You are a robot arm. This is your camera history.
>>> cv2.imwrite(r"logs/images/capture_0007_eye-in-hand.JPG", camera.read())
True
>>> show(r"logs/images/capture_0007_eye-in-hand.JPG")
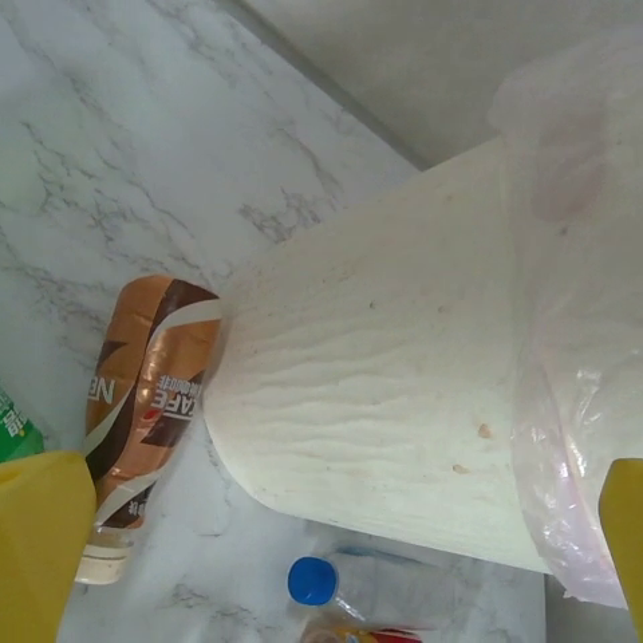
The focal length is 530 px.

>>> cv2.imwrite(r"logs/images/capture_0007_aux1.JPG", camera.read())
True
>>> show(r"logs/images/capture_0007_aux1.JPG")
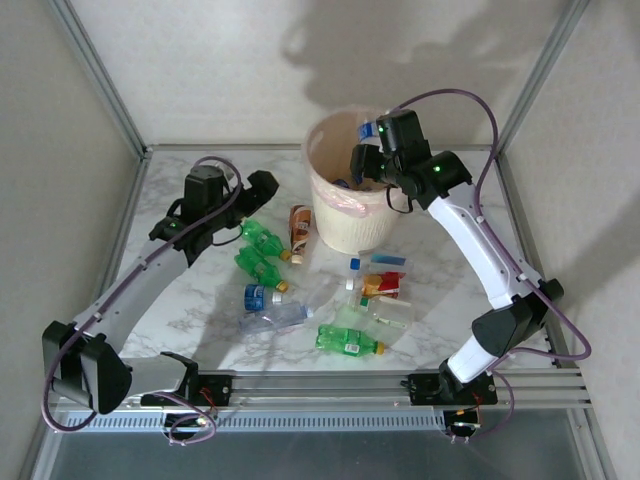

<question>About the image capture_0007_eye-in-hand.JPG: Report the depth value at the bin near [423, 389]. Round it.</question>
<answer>0.22 m</answer>
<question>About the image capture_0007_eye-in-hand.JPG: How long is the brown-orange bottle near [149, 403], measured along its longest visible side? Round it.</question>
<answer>0.16 m</answer>
